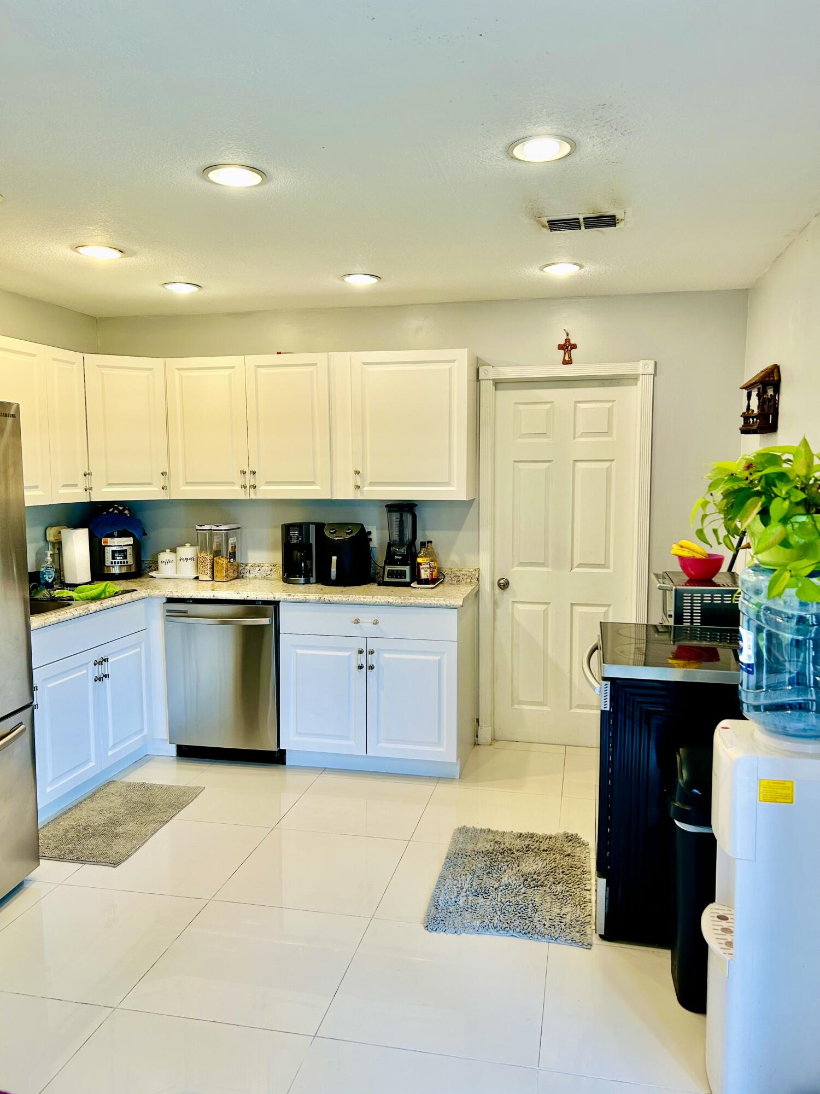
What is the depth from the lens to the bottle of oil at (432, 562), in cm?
451.7
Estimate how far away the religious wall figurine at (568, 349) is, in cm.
435.6
